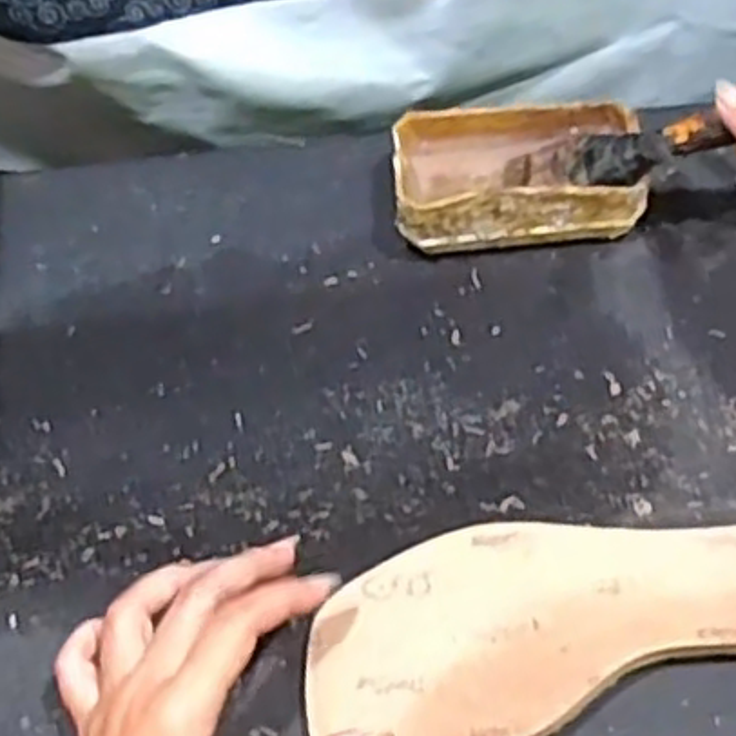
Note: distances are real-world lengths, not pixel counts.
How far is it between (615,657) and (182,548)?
199 millimetres

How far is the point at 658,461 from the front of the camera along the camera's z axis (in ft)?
1.64

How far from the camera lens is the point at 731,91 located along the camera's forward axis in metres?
0.45

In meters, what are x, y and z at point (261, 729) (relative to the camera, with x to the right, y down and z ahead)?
(-0.042, 0.143, 0.435)

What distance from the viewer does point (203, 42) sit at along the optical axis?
73.6 cm

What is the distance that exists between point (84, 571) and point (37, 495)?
7.1cm

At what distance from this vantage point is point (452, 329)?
53.9cm

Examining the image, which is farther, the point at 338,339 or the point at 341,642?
the point at 338,339

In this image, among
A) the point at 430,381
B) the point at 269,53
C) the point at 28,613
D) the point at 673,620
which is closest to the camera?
the point at 673,620

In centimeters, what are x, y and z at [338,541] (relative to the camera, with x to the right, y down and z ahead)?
(-1.3, 7.7, 48.3)

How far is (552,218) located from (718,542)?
17.5cm

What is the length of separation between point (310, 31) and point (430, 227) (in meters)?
0.30

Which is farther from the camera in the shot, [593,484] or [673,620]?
[593,484]

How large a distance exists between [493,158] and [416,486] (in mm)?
178

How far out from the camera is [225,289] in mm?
544

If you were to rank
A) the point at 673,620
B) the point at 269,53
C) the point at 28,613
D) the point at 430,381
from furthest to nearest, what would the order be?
the point at 269,53
the point at 430,381
the point at 28,613
the point at 673,620

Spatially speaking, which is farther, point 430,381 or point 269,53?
point 269,53

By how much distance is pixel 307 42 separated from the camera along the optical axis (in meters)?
0.75

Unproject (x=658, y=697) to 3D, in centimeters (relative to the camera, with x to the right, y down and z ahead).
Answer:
(11.6, 13.1, 42.7)

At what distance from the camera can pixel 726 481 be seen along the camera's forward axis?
48.2cm

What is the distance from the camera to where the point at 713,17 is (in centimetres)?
80.6

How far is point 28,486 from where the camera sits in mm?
542

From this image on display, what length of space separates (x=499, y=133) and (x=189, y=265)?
0.18m
